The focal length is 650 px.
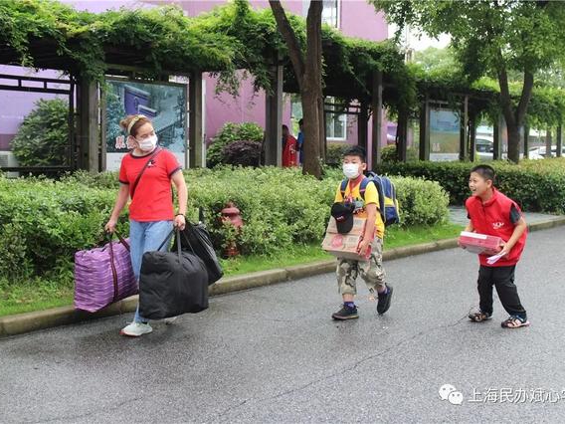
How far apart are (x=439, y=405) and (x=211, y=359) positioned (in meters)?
1.75

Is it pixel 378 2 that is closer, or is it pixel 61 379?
pixel 61 379

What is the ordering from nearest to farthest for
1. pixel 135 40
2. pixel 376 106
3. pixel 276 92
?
pixel 135 40 → pixel 276 92 → pixel 376 106

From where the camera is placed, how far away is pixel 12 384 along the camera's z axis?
14.4 feet

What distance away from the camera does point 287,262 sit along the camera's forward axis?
27.4 feet

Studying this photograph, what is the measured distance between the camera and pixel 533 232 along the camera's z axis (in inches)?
500

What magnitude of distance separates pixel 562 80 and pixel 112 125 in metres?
31.8

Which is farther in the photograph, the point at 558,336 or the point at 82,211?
the point at 82,211

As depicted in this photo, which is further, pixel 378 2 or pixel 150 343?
pixel 378 2

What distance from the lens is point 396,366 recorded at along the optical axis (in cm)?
474

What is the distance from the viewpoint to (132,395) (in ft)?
13.7

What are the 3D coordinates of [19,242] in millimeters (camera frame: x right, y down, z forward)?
(-2486, 287, 6215)

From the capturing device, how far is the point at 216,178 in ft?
35.7

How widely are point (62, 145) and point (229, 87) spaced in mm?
4181

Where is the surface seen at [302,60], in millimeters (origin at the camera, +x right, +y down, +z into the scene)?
(382, -2840, 12214)

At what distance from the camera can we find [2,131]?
16.0m

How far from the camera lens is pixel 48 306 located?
5.91m

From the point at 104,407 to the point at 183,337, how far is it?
1.53 metres

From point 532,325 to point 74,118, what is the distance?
11.6m

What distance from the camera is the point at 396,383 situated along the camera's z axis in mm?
4385

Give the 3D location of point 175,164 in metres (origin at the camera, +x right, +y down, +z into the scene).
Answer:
(-0.89, -0.39, 5.44)

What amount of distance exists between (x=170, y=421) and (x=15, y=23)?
27.3ft

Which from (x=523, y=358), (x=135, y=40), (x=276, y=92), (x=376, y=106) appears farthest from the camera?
(x=376, y=106)
